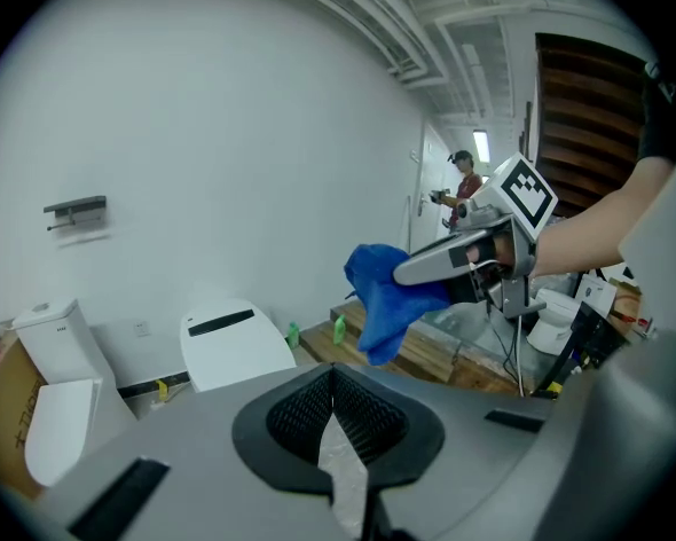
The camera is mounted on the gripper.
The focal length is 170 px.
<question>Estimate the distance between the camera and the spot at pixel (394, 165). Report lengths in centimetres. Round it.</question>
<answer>156 cm</answer>
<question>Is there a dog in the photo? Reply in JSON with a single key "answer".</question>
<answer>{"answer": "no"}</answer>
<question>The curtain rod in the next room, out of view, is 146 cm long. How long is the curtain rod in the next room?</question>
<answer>The curtain rod is 146 cm long.</answer>
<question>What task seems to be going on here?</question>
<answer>Someone seems to be using a hand-held gripper to hold a blue cloth, perhaps to wipe or clean in a room with toilets.</answer>
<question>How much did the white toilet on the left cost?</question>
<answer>I can't tell its price from the photo.</answer>
